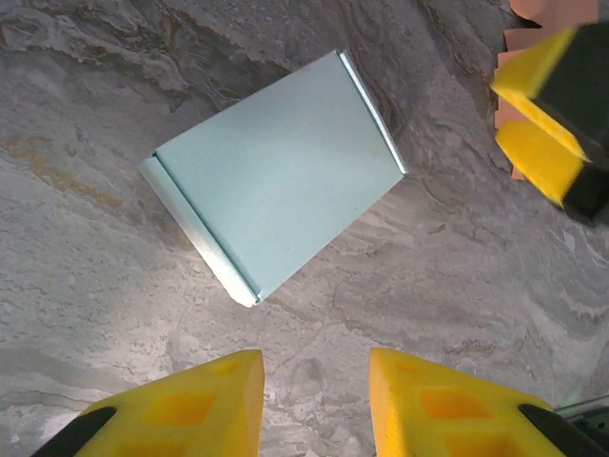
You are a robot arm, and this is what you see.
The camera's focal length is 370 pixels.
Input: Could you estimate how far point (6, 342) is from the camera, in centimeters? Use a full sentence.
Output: In this image, the depth of point (6, 342) is roughly 19.3 centimeters.
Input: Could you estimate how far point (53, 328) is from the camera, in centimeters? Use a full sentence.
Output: In this image, the depth of point (53, 328) is roughly 20.4 centimeters.
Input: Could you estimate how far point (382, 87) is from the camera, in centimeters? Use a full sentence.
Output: In this image, the depth of point (382, 87) is roughly 32.6 centimeters.
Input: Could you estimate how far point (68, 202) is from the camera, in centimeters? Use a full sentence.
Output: In this image, the depth of point (68, 202) is roughly 20.9 centimeters.
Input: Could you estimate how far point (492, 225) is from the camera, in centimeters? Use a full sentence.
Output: In this image, the depth of point (492, 225) is roughly 39.4 centimeters.
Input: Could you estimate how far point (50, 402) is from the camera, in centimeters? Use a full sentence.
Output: In this image, the depth of point (50, 402) is roughly 20.1 centimeters.
